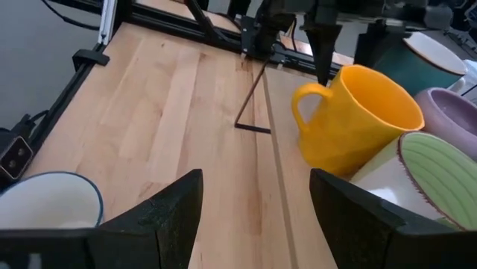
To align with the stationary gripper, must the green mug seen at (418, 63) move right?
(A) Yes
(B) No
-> (B)
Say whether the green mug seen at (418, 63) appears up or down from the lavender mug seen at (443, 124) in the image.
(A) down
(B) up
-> (B)
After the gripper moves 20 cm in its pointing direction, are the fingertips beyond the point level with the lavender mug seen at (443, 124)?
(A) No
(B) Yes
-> (B)
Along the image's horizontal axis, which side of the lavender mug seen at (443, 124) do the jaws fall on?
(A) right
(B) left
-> (B)
